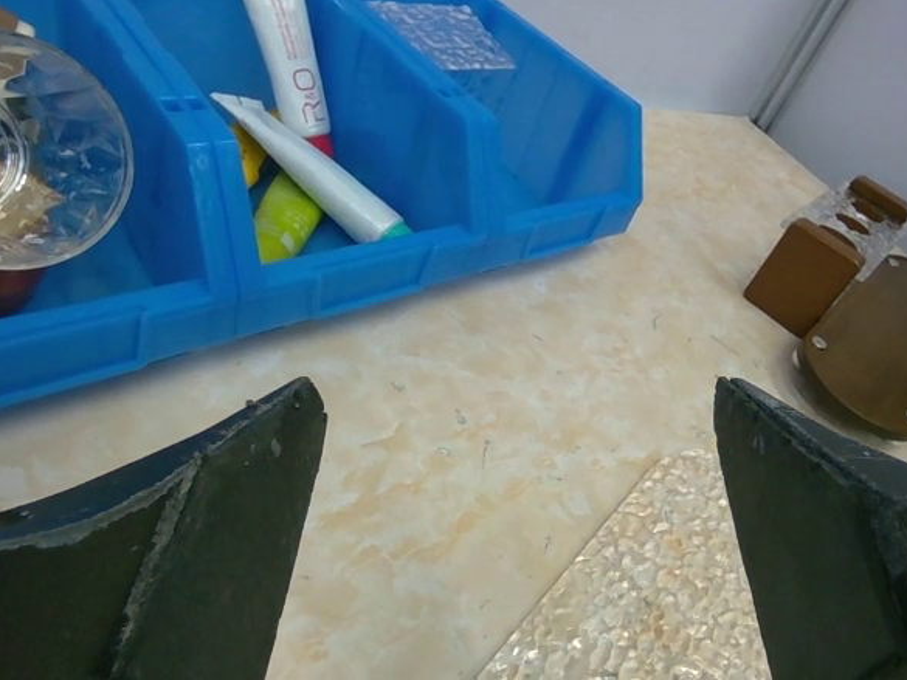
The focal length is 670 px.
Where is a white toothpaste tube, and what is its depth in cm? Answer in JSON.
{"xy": [295, 51], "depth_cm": 44.4}
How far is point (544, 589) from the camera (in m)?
0.306
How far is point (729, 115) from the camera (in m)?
0.941
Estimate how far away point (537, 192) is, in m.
0.556
